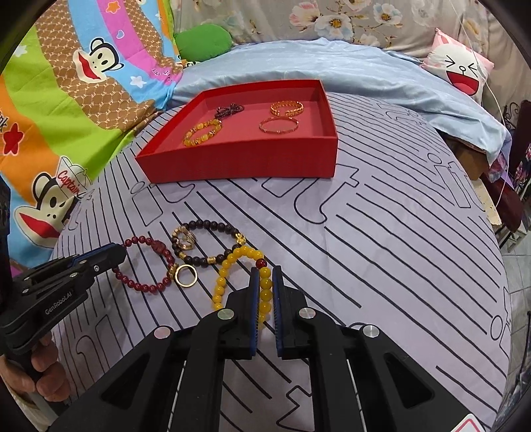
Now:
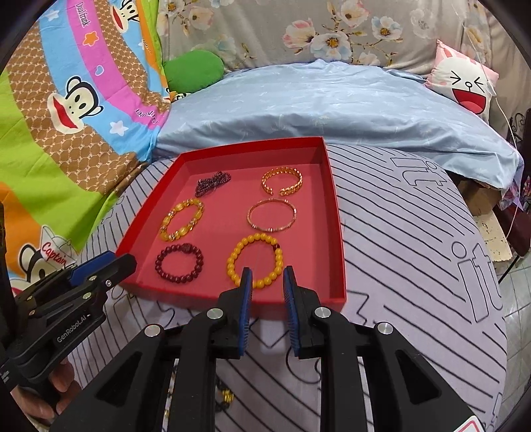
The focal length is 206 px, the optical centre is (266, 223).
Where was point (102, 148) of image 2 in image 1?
[122, 96]
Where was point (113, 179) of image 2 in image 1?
[133, 119]
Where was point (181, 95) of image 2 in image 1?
[191, 63]
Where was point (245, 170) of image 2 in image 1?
[256, 104]
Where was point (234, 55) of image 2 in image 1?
[242, 30]
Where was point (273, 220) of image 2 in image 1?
[280, 127]
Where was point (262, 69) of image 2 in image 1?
[268, 43]
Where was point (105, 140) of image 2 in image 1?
[125, 89]
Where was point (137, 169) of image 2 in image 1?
[154, 114]
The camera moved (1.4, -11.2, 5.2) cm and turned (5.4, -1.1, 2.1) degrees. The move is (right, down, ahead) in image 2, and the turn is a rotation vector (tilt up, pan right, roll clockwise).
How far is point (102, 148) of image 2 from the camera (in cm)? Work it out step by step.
Match in image 1: (122, 96)
Lens distortion: too large to triangulate
Estimated depth ≈ 38.1 cm
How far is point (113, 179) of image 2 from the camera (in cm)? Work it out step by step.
Match in image 1: (133, 119)
Lens distortion: too large to triangulate
Estimated depth ≈ 37.4 cm
